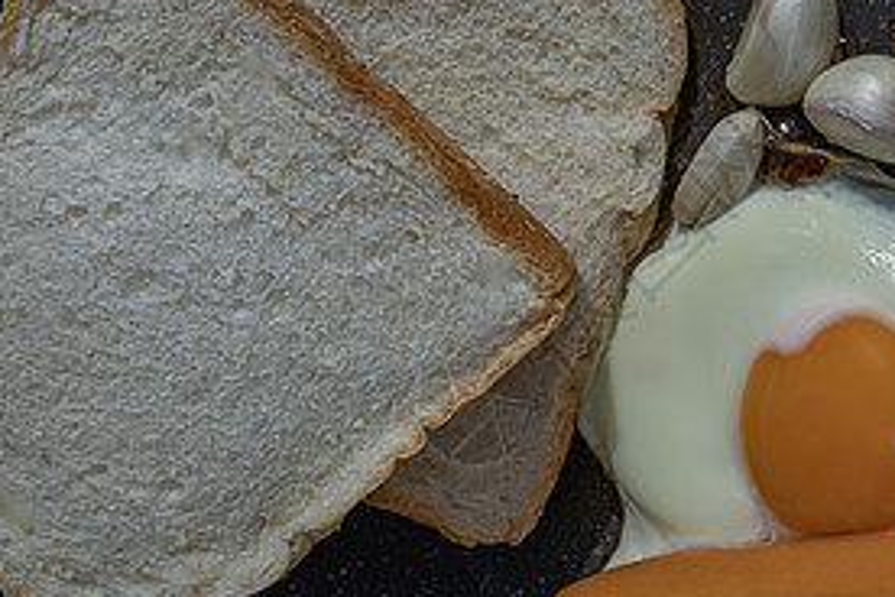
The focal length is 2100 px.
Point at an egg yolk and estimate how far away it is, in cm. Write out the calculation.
Position in the image: (847, 429)
Edge pixels: (825, 329), (864, 530)
Size in the image = √((864 - 825)² + (530 - 329)²) = 205 px
Actual size ≈ 3.6 cm
Distance from the camera = focal length × actual size / size in the image = 2100 × 3.6 / 205 = 36.9 cm
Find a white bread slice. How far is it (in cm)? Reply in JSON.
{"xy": [501, 85], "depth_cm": 38.0}
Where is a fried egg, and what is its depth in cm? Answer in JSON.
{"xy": [860, 365], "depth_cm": 37.3}
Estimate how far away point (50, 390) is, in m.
0.37
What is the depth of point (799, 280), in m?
0.38
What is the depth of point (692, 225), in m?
0.39
